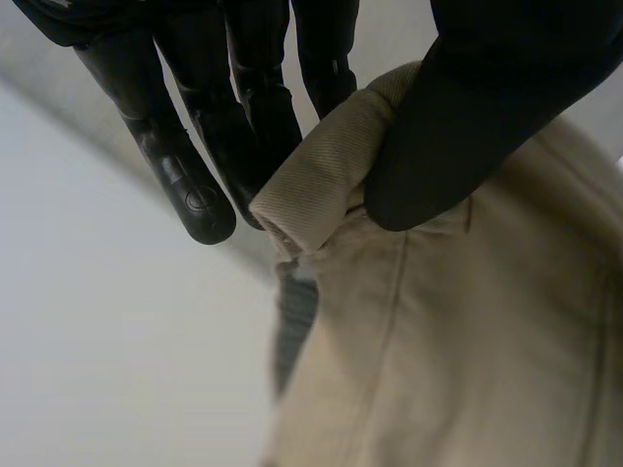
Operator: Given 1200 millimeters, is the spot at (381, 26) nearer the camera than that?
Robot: yes
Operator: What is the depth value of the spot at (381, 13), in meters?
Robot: approximately 0.560 meters
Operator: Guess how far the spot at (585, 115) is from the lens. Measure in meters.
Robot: approximately 0.558 meters
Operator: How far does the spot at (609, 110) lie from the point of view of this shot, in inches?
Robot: approximately 21.8 inches
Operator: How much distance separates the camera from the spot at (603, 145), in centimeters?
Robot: approximately 56.3 centimeters
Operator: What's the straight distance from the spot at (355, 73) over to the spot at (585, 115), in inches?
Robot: approximately 13.4 inches
